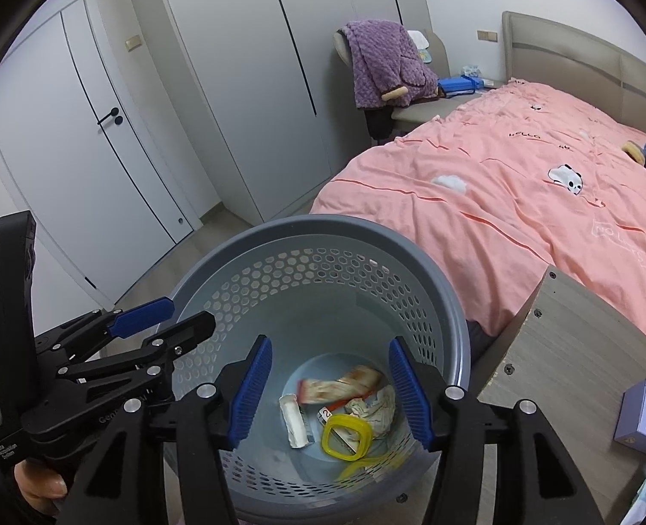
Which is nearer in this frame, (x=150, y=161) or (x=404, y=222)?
(x=404, y=222)

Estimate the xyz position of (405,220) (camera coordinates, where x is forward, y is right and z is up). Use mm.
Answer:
(432, 141, 73)

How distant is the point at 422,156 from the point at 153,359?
558 millimetres

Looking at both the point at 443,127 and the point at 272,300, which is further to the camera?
the point at 443,127

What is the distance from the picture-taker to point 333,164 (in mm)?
1471

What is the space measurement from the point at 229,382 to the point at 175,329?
73mm

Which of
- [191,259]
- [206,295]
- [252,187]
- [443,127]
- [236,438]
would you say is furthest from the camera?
[191,259]

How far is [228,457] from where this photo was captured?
0.575ft

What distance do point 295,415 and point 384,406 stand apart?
12.9 centimetres

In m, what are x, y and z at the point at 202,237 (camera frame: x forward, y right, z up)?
(1.549, -0.765, 0.162)

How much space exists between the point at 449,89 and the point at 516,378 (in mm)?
1512

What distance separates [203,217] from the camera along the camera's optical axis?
1.641 m

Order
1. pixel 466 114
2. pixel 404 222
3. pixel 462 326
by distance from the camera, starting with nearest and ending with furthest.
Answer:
pixel 462 326 → pixel 404 222 → pixel 466 114

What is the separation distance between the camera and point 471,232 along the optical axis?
0.339 meters

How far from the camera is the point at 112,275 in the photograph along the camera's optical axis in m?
1.319

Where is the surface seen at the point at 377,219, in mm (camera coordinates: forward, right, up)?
(469, 99, 80)

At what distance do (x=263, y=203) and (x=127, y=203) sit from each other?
34.70 inches

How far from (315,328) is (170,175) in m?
1.496

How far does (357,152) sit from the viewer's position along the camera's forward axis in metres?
1.545

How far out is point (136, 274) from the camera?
144.7 cm

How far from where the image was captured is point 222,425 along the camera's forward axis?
0.063 meters

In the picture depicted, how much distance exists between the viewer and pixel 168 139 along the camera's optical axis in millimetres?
1245

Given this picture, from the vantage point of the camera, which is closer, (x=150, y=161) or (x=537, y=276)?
(x=537, y=276)
